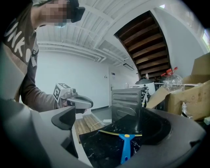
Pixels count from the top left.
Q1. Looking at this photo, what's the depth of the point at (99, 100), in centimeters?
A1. 216 centimeters

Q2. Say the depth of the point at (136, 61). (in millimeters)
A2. 1607 millimeters

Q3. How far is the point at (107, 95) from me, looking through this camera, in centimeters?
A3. 245 centimeters

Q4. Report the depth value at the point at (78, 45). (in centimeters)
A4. 155 centimeters

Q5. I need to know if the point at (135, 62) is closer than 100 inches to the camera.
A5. yes

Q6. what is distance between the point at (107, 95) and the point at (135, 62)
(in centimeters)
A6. 195 centimeters

